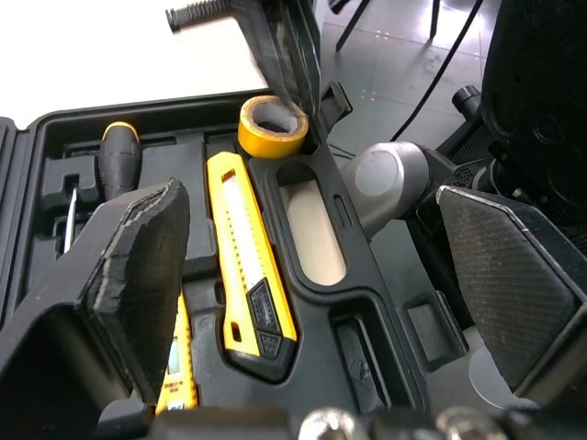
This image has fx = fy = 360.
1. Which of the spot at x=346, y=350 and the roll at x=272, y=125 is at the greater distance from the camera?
The roll at x=272, y=125.
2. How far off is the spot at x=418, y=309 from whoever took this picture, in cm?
Around 18.6 centimeters.
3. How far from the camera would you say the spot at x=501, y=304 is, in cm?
Around 7.4 centimeters.
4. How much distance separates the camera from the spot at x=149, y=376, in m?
Around 0.067 meters.
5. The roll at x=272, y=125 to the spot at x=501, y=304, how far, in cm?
Around 20.5 centimeters.
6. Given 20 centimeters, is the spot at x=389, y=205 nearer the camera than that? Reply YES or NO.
NO.
